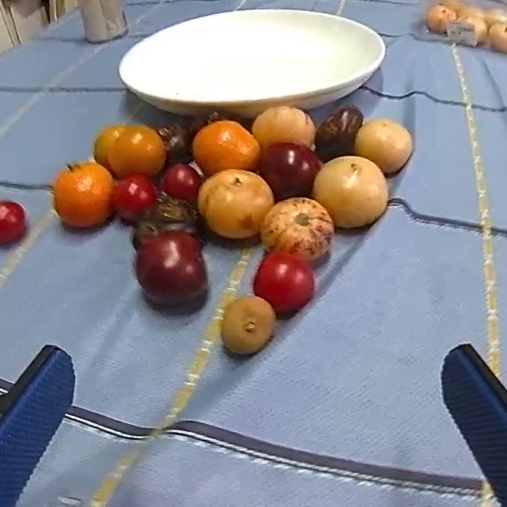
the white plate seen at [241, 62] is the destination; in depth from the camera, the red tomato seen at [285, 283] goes farther
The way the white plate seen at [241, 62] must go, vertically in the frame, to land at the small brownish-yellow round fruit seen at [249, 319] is down.
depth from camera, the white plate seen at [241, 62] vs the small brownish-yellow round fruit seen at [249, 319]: farther
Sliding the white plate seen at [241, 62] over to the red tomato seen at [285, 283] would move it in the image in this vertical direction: down.
